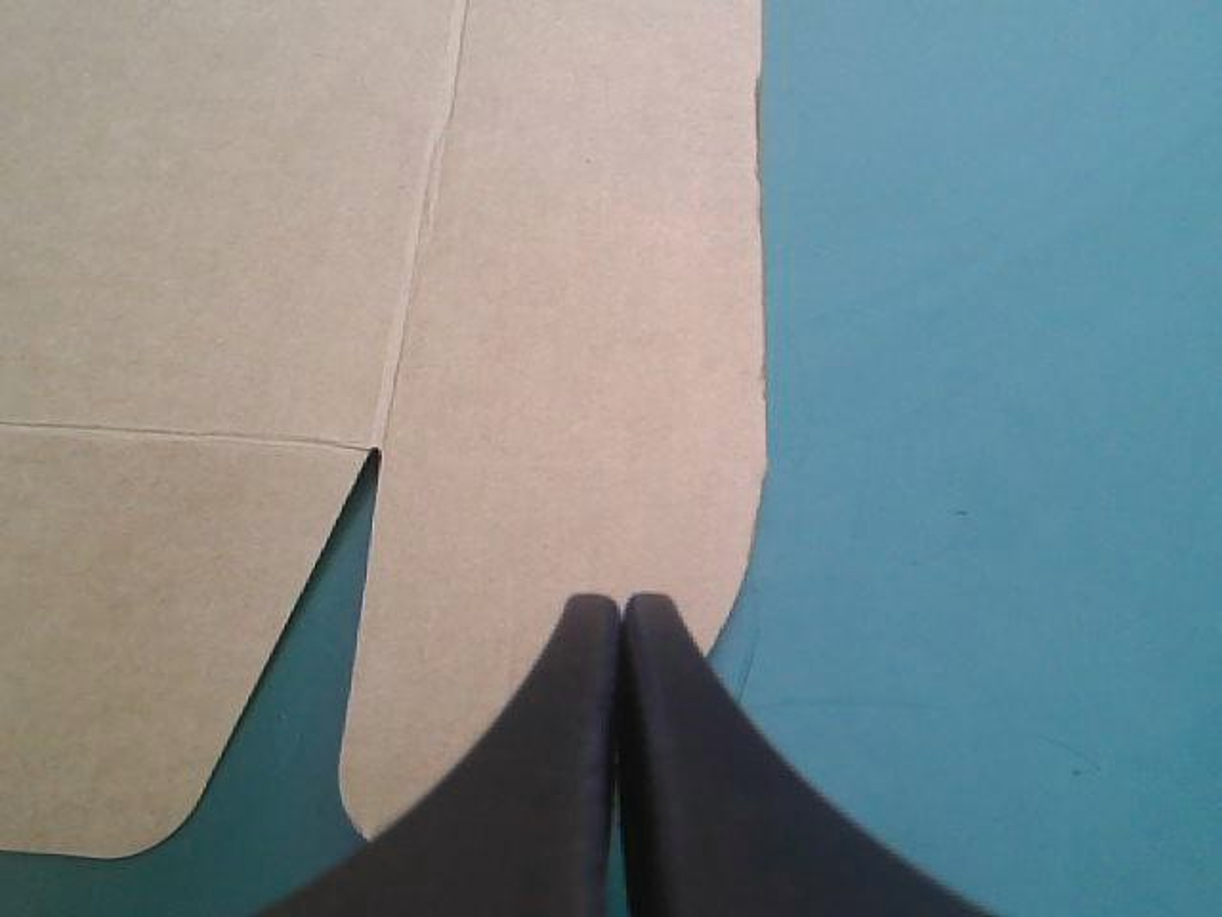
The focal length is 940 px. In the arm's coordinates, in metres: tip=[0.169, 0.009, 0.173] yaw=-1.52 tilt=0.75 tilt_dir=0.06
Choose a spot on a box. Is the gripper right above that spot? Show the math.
Box: pixel (575, 287)
Going straight down, the gripper lands at: (614, 719)
Error right in the image: about -0.013 m
Error up in the image: about 0.113 m
Image right, in the arm's axes = (cos(yaw), sin(yaw)) = (cos(-1.52), sin(-1.52)) = (0.051, -0.999)
Image up, in the arm's axes = (-sin(yaw), cos(yaw)) = (0.999, 0.051)
Move = error right * image right + error up * image up = -0.013 * (0.051, -0.999) + 0.113 * (0.999, 0.051) = (0.112, 0.019) m
Goal = tip + move = (0.169, 0.009) + (0.112, 0.019) = (0.281, 0.028) m
Distance to move = sqrt(0.112^2 + 0.019^2) = 0.114 m
Lined up (within 0.02 m)? 0.114 >= 0.02, so no
